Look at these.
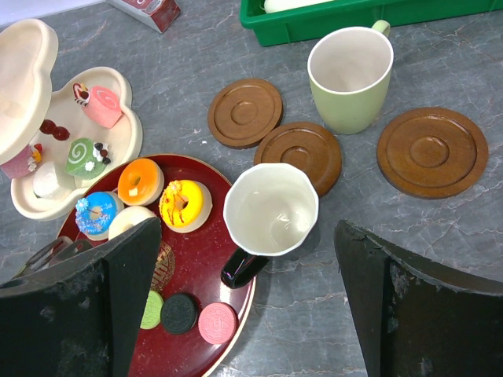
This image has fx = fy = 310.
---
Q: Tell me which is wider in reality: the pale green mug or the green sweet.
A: pale green mug
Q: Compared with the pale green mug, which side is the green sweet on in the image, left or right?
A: left
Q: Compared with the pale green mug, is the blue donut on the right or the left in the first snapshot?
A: left
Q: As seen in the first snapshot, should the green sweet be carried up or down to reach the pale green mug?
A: up
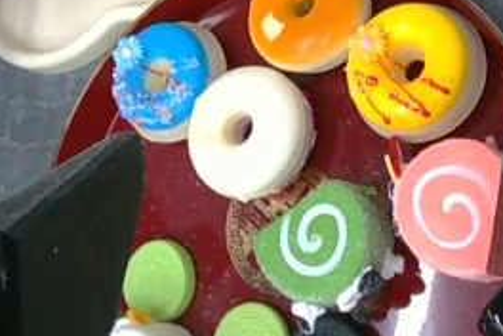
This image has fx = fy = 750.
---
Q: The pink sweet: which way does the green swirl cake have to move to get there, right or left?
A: right
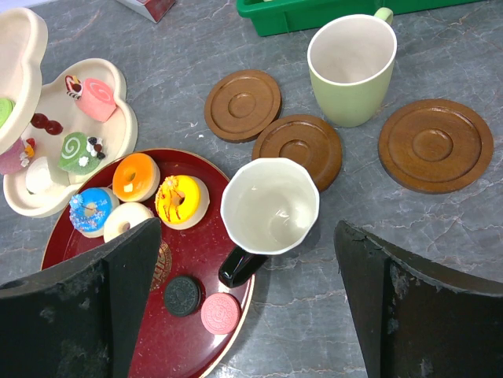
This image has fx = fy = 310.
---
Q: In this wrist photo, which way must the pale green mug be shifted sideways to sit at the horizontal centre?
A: left
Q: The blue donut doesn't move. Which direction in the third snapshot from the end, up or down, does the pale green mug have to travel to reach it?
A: down
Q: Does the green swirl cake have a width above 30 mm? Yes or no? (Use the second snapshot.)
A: Yes
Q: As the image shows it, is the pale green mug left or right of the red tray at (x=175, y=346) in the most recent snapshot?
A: right
